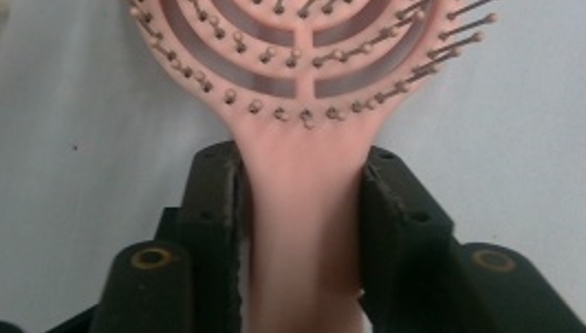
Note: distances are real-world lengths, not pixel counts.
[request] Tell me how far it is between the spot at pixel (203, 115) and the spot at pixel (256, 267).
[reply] Close to 44 mm.
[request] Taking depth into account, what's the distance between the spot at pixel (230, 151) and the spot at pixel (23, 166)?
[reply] Approximately 56 mm.
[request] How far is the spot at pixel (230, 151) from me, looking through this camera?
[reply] About 92 mm from the camera.
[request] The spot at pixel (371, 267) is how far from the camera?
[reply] I'd say 80 mm.
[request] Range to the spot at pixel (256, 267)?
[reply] The camera is 82 mm from the spot at pixel (256, 267).
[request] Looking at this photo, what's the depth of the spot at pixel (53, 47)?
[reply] Roughly 108 mm from the viewpoint.
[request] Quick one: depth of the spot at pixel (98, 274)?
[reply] The spot at pixel (98, 274) sits about 114 mm away.
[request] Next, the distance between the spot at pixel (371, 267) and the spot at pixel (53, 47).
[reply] Looks like 87 mm.
